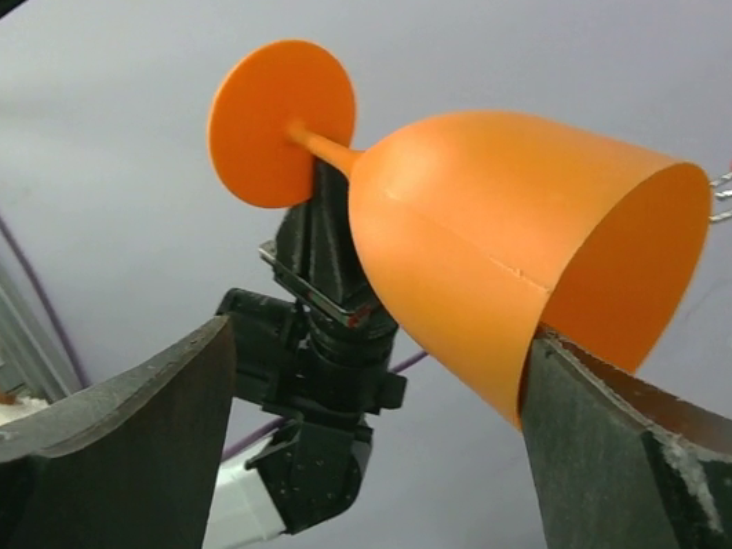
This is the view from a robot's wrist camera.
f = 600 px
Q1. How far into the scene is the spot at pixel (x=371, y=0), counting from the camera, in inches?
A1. About 28.4in

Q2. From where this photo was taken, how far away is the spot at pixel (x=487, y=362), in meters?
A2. About 0.141m

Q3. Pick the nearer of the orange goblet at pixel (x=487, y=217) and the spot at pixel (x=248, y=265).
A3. The orange goblet at pixel (x=487, y=217)

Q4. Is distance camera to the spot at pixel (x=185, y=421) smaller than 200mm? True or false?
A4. True

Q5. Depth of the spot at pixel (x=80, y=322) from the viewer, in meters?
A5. About 0.762m

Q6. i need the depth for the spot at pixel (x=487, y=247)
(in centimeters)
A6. About 13.7cm

